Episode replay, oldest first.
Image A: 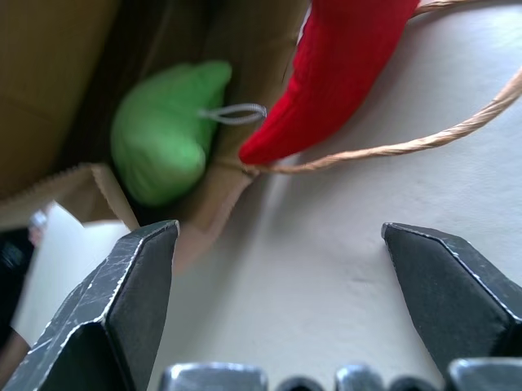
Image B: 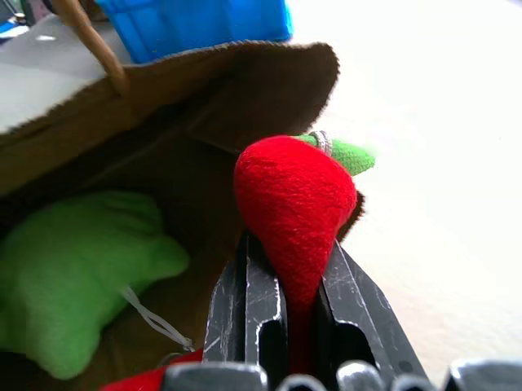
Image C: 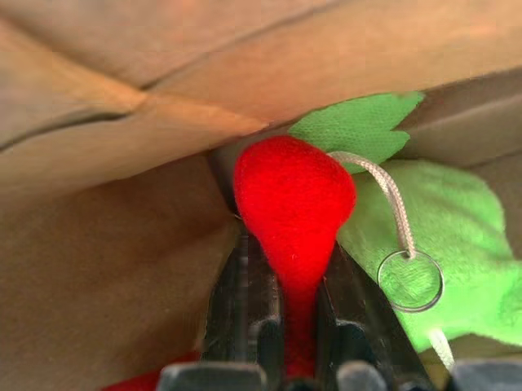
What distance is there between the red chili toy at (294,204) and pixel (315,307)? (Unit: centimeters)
roughly 2.3 cm
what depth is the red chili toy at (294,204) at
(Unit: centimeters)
roughly 6.9 cm
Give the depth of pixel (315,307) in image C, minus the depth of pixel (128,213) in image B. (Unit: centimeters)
-11.4 cm
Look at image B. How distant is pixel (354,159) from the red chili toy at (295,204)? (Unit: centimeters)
roughly 4.8 cm
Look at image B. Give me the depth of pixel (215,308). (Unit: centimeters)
roughly 6.2 cm
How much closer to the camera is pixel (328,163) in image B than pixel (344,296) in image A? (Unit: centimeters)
3.5 cm
